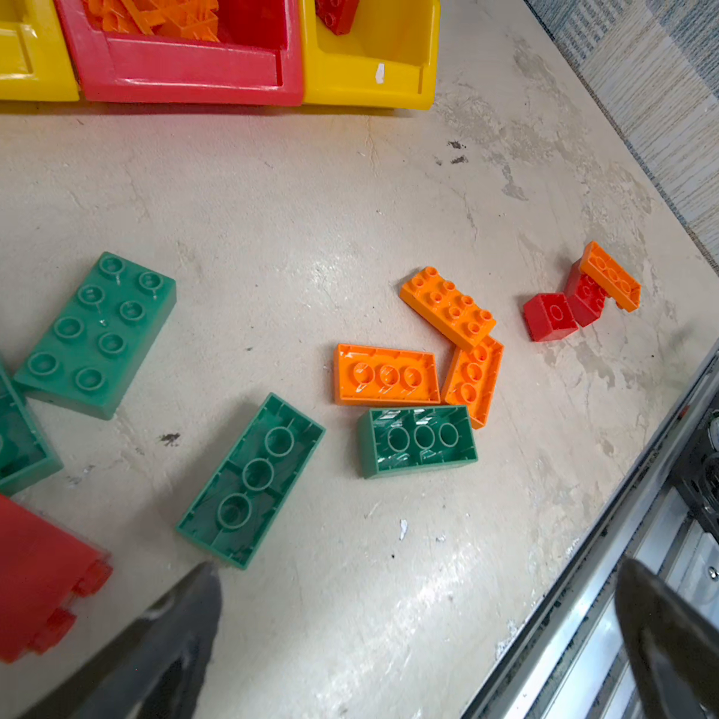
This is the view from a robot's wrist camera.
Suppose something hits the green lego at (86, 358) on the side next to the green brick at (226, 522). Does the green lego at (86, 358) move left or right in the image?

left

Putting the green brick at (226, 522) and the green lego at (86, 358) in a lunchbox without changing their sideways order in the image, on which side does the green brick at (226, 522) end up: right or left?

right

If a gradient fades the image to black at its top edge, which of the green lego at (86, 358) or the green brick at (226, 522) would be dimmed more?

the green lego

